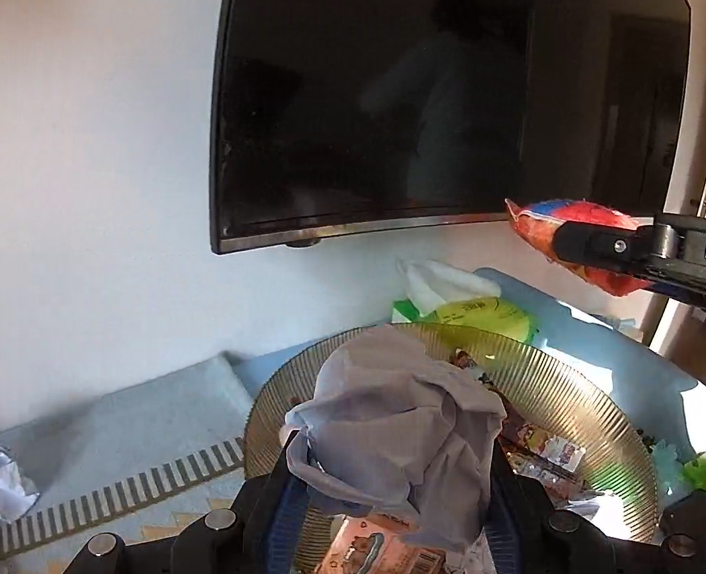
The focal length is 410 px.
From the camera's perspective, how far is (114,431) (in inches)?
11.15

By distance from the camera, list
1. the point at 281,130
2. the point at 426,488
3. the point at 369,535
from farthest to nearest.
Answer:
the point at 281,130 > the point at 369,535 > the point at 426,488

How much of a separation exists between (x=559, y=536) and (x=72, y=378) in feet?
1.235

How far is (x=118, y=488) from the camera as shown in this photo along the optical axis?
0.235m

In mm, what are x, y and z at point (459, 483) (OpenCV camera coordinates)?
(25, 47, 88)

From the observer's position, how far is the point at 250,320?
0.384 m

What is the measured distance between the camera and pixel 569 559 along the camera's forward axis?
0.184 feet

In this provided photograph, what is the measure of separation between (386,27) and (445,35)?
5.5 cm

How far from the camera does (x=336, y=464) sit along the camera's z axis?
94 mm

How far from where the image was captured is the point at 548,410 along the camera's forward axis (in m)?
0.286

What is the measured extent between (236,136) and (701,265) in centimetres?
24.2

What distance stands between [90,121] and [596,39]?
49.3cm

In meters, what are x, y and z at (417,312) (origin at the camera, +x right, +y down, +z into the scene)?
(0.066, 0.025, 0.417)

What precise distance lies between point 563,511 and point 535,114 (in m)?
0.384

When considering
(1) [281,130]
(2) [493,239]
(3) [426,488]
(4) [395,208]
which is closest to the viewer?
(3) [426,488]

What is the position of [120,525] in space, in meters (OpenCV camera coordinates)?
(-0.160, 0.151, 0.208)

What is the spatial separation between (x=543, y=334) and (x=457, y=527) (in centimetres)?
36.9

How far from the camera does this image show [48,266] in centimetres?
25.9

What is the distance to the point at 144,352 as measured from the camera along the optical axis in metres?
0.333

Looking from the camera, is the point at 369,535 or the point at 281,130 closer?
the point at 369,535

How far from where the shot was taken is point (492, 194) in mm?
370

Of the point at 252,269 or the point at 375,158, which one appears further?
the point at 252,269
